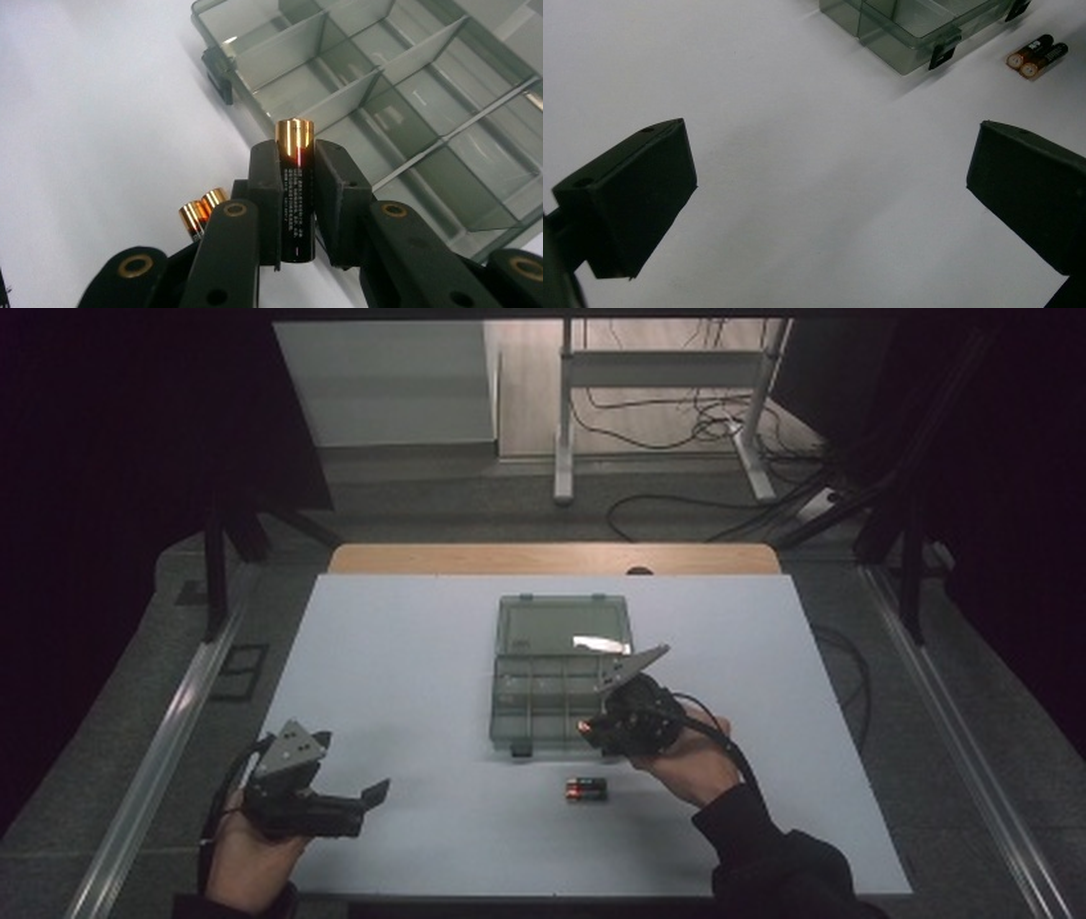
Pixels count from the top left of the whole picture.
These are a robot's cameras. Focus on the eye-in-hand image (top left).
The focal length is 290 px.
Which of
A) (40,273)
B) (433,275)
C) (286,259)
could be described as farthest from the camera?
(40,273)

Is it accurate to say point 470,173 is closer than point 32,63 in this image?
Yes

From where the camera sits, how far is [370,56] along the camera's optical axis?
204mm

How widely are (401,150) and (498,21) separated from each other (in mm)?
127

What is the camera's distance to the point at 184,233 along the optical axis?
17.1 cm

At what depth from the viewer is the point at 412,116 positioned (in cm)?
14.7

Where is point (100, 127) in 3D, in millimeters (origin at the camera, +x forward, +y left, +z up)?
(195, 118, 18)

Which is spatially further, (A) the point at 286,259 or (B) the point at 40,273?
(B) the point at 40,273

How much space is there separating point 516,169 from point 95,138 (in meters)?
0.269

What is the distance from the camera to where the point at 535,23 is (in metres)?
0.204

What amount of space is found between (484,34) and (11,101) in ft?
1.025

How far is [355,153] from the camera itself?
181 mm

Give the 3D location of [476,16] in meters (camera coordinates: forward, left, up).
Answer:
(0.208, -0.148, 0.099)

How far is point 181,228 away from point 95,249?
53 millimetres

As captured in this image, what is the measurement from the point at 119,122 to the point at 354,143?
0.518 ft

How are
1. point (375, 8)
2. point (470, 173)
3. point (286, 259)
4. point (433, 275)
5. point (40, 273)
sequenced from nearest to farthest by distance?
point (433, 275) → point (286, 259) → point (470, 173) → point (40, 273) → point (375, 8)

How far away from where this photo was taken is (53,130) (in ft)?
0.643

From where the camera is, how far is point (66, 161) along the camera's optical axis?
7.41 inches

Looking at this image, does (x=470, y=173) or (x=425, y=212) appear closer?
(x=470, y=173)

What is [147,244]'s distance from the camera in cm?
17.1

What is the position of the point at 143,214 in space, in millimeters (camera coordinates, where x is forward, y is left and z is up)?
(176, 78, -37)

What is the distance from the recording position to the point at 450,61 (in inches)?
7.73

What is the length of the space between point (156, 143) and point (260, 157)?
12.2 centimetres
